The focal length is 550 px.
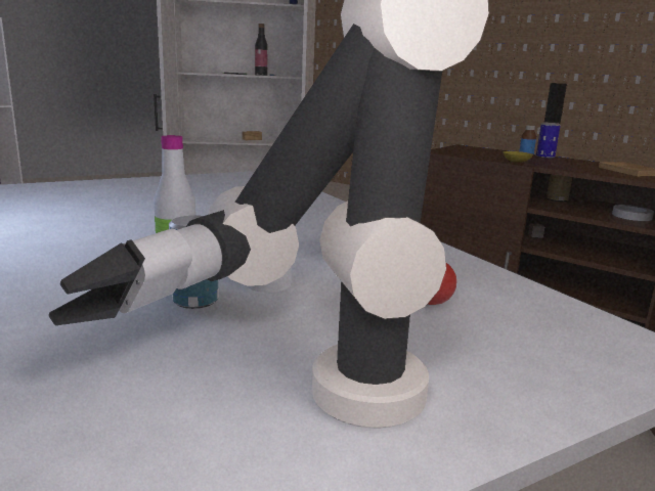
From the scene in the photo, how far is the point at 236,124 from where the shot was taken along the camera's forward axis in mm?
2748

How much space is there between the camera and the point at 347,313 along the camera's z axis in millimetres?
540

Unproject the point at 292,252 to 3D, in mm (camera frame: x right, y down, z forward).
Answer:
(-40, 7, 614)

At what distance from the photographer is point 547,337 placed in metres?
0.74

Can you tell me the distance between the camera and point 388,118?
1.546ft

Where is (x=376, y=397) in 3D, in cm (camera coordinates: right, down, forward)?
(4.7, 14.6, 52.6)

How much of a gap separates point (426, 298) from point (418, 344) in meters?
0.21

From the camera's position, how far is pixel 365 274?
48.7cm

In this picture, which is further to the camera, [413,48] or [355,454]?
[355,454]

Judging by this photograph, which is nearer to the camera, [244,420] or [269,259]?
[244,420]

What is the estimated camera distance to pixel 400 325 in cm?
53.7

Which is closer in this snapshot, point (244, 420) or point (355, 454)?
point (355, 454)

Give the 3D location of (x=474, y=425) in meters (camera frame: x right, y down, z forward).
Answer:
(0.147, 0.179, 0.548)

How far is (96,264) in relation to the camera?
472mm

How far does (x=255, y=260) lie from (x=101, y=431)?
0.738ft

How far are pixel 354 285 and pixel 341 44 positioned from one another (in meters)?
0.22

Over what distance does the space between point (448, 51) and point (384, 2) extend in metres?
0.07

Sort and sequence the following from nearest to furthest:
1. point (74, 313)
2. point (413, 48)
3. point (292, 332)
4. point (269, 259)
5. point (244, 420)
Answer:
point (413, 48) → point (74, 313) → point (244, 420) → point (269, 259) → point (292, 332)

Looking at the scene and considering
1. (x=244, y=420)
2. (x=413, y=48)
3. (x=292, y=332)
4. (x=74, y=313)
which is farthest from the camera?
(x=292, y=332)

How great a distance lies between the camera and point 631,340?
0.74 meters

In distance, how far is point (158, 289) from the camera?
1.761ft

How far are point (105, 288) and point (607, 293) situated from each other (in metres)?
1.78

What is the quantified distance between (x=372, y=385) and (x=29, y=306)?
514 mm
